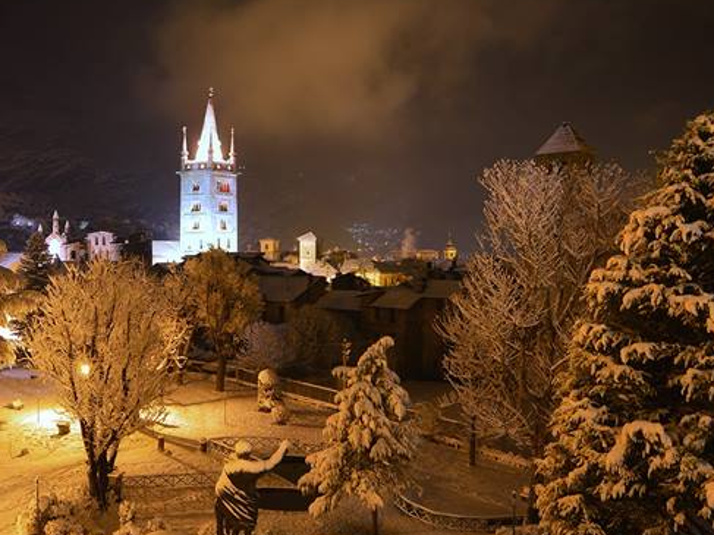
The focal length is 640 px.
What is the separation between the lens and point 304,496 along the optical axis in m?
21.6

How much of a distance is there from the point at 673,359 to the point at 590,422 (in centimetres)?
169

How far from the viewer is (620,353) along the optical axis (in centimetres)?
1193

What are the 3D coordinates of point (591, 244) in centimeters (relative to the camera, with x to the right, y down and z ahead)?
(646, -67, 2006)

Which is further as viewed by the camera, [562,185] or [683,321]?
[562,185]

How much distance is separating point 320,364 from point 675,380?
33836mm

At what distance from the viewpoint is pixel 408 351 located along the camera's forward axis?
154 feet

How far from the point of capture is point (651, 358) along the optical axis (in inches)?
465

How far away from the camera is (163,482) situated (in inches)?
773

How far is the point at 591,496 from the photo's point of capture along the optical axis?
1224cm

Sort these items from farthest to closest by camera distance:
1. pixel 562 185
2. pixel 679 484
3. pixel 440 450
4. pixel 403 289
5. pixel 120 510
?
1. pixel 403 289
2. pixel 440 450
3. pixel 562 185
4. pixel 120 510
5. pixel 679 484

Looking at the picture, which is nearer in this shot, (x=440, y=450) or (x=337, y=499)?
(x=337, y=499)

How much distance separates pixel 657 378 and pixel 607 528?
2700 mm

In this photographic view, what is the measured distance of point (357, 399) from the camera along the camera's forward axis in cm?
1867

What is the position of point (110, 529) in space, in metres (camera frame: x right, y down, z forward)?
(-6.42, 6.86, 15.91)

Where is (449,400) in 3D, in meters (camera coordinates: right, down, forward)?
(3.69, 5.73, 28.88)

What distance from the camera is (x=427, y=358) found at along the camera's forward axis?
1831 inches

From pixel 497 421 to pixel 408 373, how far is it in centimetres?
2647

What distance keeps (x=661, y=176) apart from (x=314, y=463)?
11421mm

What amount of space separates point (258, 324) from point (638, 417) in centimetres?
3109

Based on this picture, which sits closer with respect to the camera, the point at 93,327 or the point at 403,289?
the point at 93,327

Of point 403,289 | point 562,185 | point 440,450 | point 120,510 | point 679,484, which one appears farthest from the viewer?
point 403,289

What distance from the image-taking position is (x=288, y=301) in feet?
162
